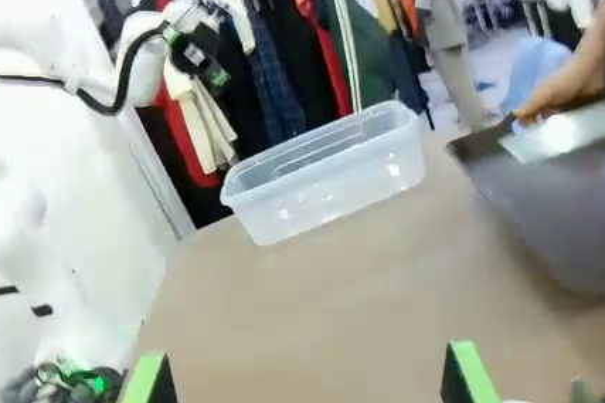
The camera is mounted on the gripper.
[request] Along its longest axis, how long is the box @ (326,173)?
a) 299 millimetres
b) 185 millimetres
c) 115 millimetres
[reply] a)
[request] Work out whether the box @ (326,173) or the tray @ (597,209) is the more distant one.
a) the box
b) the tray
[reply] a)
